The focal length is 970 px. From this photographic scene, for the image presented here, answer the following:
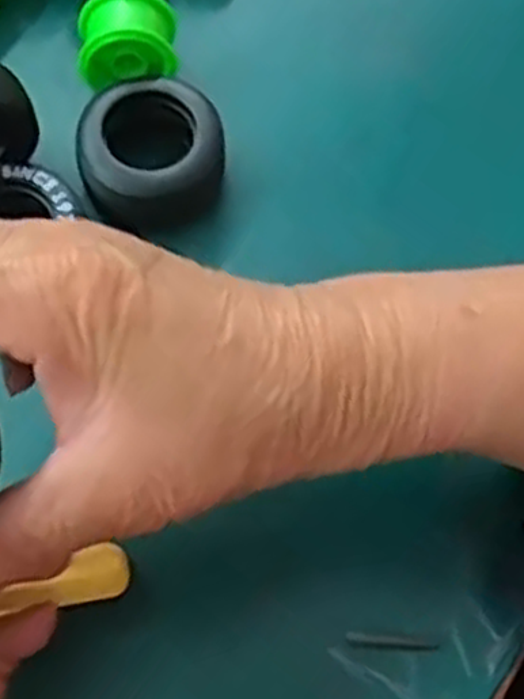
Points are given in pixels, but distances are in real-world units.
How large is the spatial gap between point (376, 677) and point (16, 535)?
4.57 inches

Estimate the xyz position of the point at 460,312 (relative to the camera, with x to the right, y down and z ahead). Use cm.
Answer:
(4.6, -0.8, 23.5)

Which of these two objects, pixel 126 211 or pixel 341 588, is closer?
pixel 341 588

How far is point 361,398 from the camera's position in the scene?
224 millimetres

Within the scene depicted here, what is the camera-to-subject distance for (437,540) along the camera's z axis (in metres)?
0.29

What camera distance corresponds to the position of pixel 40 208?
321 millimetres

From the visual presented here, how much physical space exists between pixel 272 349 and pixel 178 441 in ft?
0.10

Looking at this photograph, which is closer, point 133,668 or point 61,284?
point 61,284

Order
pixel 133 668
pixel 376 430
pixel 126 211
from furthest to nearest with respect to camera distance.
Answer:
pixel 126 211, pixel 133 668, pixel 376 430

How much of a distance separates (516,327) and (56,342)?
0.11m

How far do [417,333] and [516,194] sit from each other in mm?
140

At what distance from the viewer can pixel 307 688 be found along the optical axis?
0.870ft

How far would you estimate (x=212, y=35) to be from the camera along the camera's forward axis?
15.26 inches

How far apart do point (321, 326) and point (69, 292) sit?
0.06 metres

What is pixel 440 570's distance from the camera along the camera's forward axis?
287mm

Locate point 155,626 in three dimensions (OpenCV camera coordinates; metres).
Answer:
(-0.030, 0.078, 0.268)

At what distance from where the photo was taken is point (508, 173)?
352 mm

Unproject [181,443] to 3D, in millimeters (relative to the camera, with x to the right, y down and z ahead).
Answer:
(-17, 20, 209)

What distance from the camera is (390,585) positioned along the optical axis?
285 mm

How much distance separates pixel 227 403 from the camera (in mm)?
210

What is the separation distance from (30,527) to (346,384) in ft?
0.25

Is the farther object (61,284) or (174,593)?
(174,593)

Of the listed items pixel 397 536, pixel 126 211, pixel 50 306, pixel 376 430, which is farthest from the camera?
pixel 126 211
